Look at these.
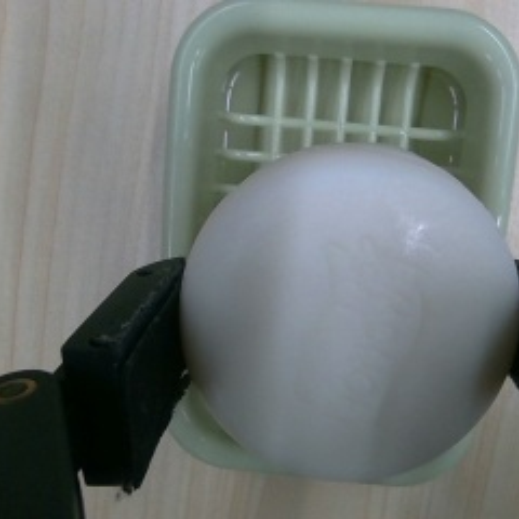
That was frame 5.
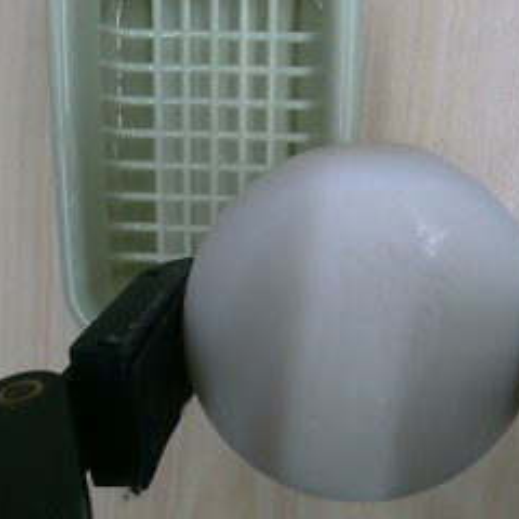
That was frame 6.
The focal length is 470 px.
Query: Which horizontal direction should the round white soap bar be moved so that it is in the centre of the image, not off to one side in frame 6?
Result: Left
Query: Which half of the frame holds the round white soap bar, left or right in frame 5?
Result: Right
